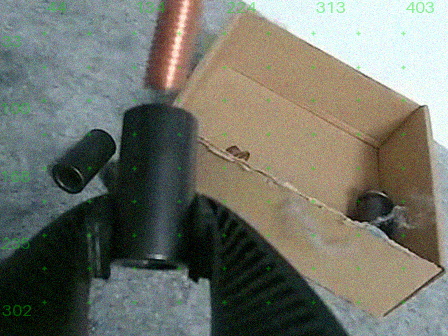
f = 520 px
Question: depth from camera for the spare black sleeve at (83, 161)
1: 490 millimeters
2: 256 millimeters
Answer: 2: 256 millimeters

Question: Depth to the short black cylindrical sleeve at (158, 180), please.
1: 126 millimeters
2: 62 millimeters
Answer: 1: 126 millimeters

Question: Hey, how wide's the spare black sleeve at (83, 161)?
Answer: 19 millimeters.

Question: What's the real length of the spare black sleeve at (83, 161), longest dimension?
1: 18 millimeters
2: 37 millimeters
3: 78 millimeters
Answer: 2: 37 millimeters

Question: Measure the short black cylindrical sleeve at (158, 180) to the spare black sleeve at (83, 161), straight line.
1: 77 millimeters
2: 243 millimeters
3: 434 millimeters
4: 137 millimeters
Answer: 4: 137 millimeters

